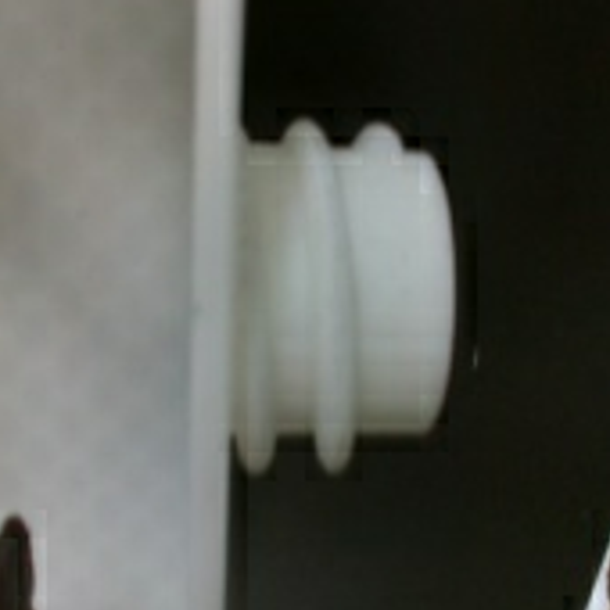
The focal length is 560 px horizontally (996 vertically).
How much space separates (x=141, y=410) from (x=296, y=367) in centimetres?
4.7

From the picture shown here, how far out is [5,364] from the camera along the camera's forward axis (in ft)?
0.32

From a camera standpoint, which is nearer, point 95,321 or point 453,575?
point 95,321

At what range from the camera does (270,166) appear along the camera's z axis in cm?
6.8

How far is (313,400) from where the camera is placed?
6.8 cm

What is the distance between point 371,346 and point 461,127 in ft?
0.15

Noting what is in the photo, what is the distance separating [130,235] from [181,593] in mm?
43

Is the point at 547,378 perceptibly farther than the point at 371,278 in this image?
Yes

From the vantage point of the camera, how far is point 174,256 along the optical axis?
0.319 ft

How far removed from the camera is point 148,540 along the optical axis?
0.357 feet

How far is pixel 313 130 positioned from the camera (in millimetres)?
70

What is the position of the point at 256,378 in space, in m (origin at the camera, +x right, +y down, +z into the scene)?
(-0.006, 0.005, 0.065)

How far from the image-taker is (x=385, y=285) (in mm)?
67

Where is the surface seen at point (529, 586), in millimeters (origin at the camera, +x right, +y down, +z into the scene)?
(49, 35, 128)

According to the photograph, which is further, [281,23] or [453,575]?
[453,575]

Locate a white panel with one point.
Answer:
(55,238)

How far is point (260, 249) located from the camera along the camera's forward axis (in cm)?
6.5

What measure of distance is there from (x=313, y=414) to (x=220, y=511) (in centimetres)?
1.4

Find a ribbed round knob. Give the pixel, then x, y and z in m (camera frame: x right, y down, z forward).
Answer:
(360, 292), at (0.006, -0.001, 0.066)
